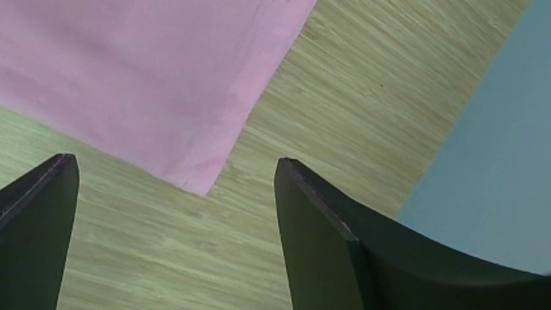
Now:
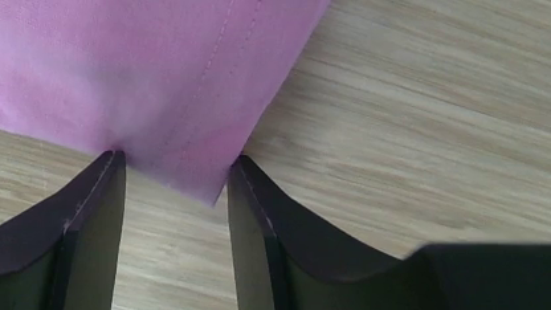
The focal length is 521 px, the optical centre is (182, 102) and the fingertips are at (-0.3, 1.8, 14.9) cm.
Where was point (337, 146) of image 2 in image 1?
[250, 168]
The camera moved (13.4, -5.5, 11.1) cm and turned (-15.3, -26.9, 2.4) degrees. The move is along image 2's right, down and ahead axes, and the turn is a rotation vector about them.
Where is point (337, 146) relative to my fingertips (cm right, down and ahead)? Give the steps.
Match in image 1: (250, 168)
Lens distortion: small
With the camera's turn undone = (250, 168) rotated by (15.3, 26.9, -2.4) degrees = (540, 15)
Parallax in x = 540 - 337 = 203 px
Pixels from centre = 540 - 182 = 358 px
Depth = (focal length * move right - pixels from centre * move ahead) / parallax = (521 * 13.4 - 358 * 11.1) / 203 = (6981.4 - 3973.8) / 203 = 3007.6 / 203 = 14.8 cm
Right of the camera = (x - centre x) * depth / focal length = (337 - 182) * 14.8 / 521 = 4.4 cm
Down from the camera = (y - centre y) * depth / focal length = (146 - 102) * 14.8 / 521 = 1.2 cm
Offset = (right, down, depth) - fingertips = (4.4, 1.2, 14.8) - (-0.3, 1.8, 14.9) = (4.7, -0.6, -0.1) cm
Between the fingers? maybe
